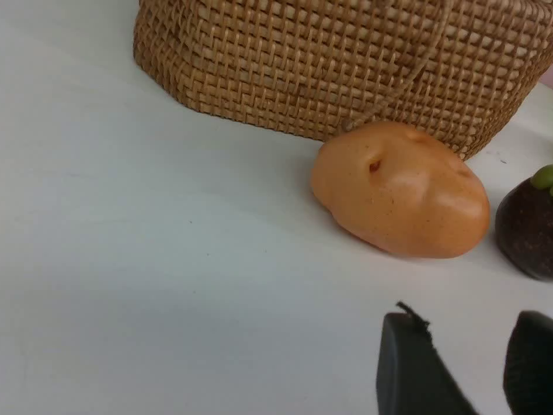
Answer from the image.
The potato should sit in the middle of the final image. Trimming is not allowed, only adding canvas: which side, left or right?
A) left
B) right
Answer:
B) right
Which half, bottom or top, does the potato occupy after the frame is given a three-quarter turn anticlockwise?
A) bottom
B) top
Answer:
A) bottom
